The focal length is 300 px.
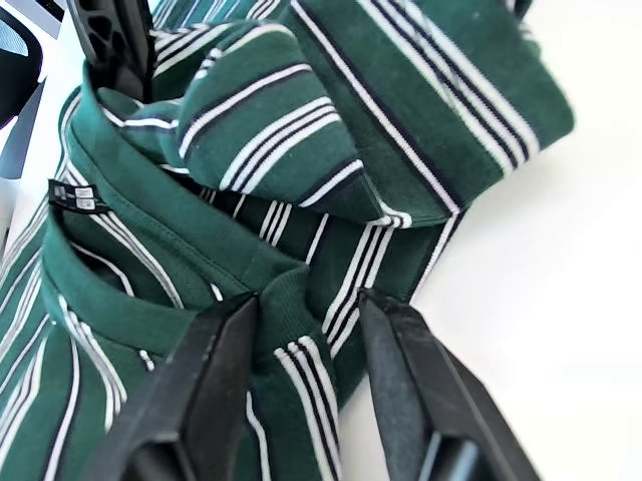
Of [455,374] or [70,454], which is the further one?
[70,454]

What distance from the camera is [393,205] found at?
10.0 centimetres

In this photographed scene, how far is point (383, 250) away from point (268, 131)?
5.3 centimetres

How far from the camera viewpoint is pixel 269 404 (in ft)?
0.295

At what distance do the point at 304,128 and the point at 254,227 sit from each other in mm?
46

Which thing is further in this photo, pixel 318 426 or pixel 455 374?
pixel 318 426

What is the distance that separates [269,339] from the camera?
9.0cm

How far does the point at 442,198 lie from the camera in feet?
0.322

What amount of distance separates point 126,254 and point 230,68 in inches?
2.99

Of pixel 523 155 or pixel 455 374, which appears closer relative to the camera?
pixel 455 374

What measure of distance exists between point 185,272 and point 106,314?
0.029 m

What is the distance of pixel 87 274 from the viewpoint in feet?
0.357

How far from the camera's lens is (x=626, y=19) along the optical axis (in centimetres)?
9.7

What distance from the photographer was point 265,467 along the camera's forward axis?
0.283 ft

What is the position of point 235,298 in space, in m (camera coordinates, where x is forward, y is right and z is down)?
(0.087, -0.024, 0.010)

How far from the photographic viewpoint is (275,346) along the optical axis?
90mm

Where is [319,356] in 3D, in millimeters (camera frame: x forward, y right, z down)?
(94, 1, 29)

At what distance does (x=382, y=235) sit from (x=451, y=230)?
0.073ft

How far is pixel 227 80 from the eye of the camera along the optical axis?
0.095 meters

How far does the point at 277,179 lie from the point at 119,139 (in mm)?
65

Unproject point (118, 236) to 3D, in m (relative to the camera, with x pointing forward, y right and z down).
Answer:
(0.118, -0.077, -0.010)
